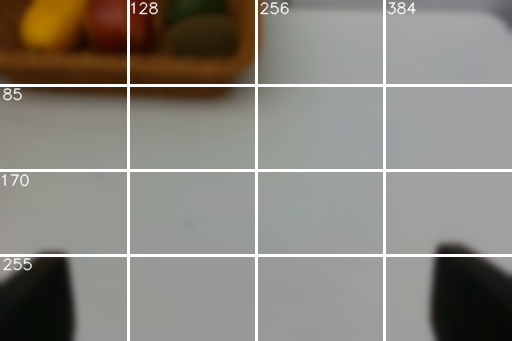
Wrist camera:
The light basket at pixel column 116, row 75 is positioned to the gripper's left.
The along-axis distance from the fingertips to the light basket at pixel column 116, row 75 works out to 40.2 cm.
